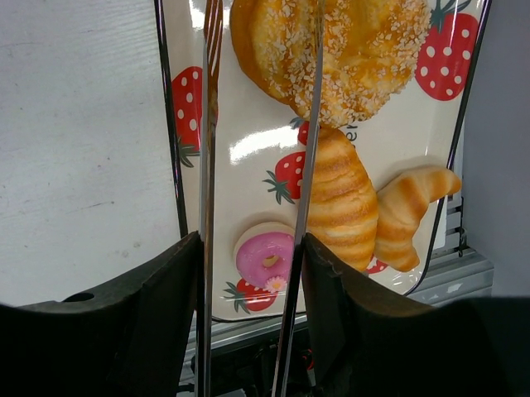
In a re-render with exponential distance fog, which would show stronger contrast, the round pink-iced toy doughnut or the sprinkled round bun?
the sprinkled round bun

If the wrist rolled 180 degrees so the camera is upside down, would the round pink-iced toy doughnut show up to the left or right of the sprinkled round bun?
right

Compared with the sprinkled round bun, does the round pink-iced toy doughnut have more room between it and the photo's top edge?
yes

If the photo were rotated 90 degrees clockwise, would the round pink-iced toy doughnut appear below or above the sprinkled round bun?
above

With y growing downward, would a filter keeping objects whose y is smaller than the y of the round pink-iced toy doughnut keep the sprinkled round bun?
yes

